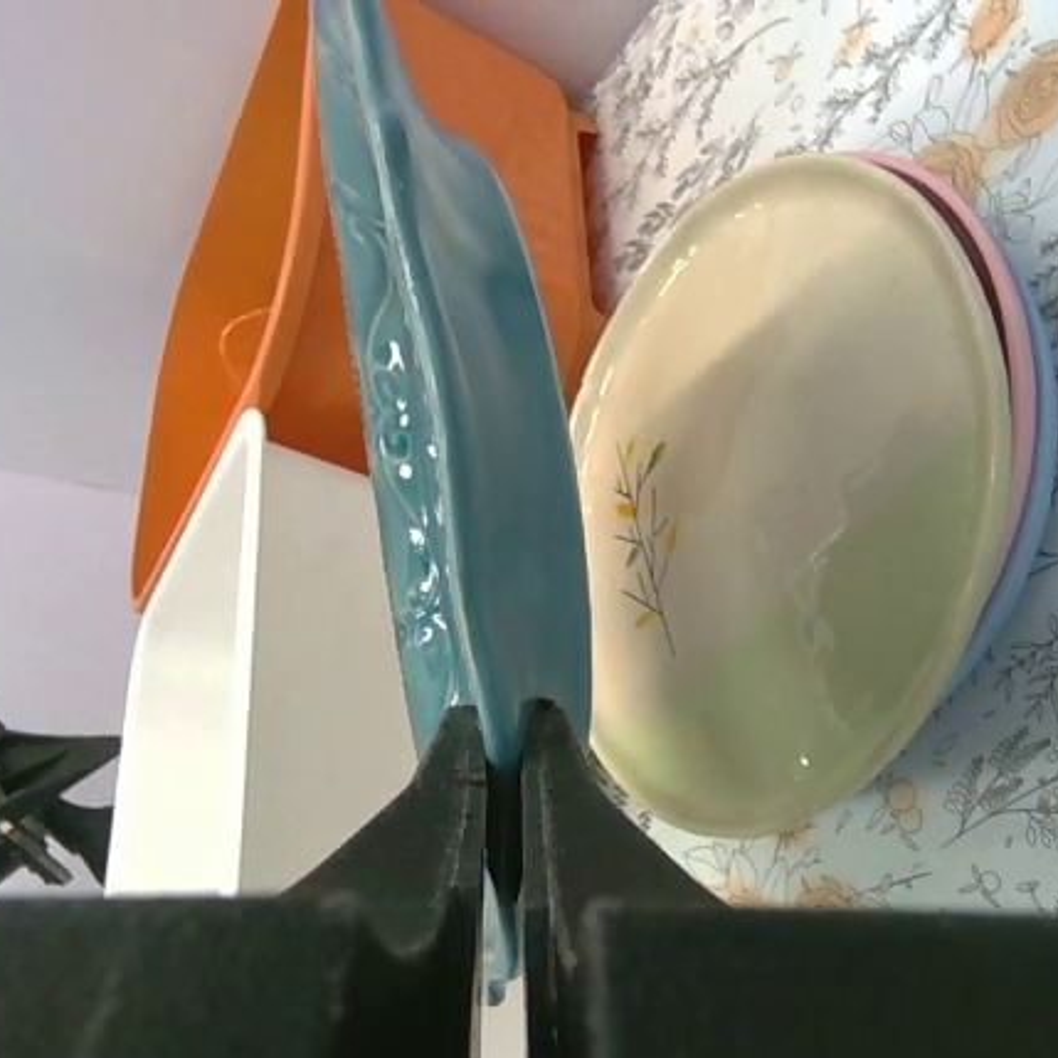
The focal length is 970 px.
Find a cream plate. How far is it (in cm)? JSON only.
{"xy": [795, 420], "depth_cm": 28.3}
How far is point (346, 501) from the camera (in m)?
0.390
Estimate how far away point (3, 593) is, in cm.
97.6
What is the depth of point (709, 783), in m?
0.300
